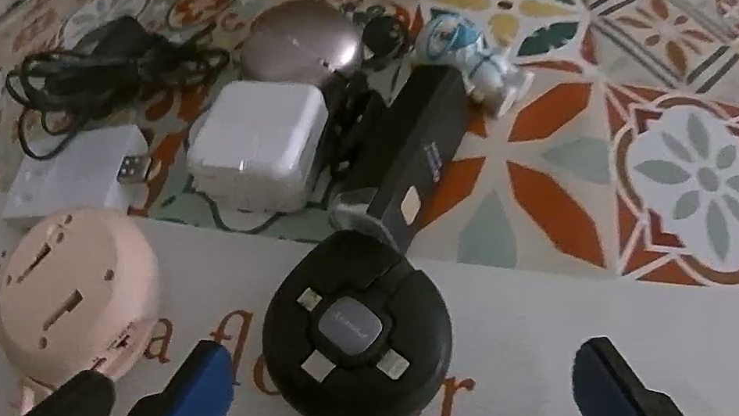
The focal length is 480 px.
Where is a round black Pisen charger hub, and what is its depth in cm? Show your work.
Position in the image: (357, 326)
Opposite edges: (285, 280), (430, 400)
Size in pixels = √((430 - 285)² + (400 - 280)²) = 188 px
Physical size ≈ 5.3 cm
Depth = focal length × physical size / size in pixels = 480 × 5.3 / 188 = 13.5 cm
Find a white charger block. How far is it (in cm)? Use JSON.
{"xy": [253, 146], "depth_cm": 15.8}
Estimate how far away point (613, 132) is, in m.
0.18
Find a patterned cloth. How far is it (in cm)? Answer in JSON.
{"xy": [717, 122], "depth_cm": 18.5}
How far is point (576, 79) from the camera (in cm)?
20.2
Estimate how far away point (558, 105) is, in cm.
19.4
